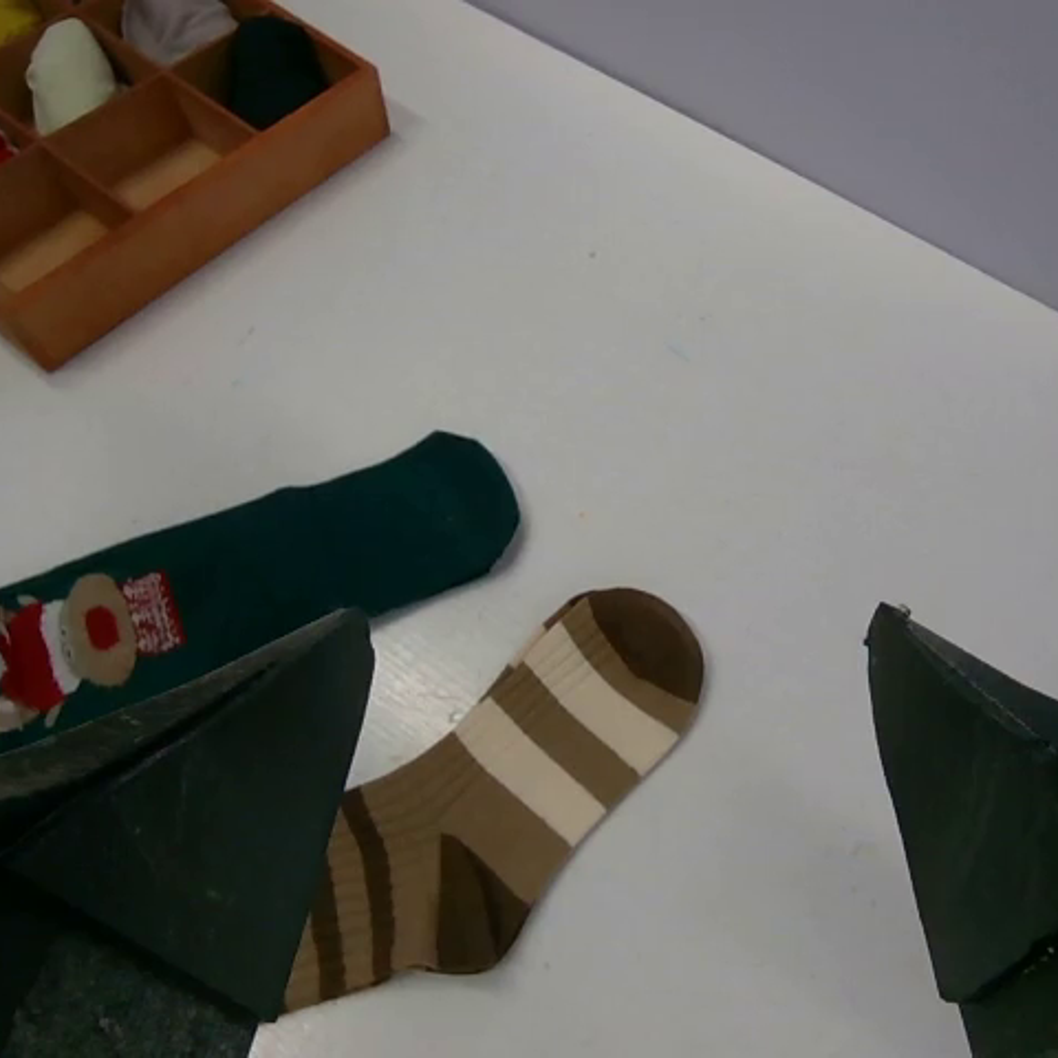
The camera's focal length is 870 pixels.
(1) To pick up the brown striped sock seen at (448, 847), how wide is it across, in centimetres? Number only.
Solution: 7.8
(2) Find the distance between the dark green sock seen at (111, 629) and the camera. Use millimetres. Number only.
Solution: 398
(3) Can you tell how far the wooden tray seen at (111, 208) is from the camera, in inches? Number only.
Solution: 19.1
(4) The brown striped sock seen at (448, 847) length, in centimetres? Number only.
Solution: 21.7
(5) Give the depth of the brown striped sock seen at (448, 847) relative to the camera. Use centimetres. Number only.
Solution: 36.9
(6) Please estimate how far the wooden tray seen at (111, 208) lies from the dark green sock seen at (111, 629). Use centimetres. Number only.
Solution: 25.0
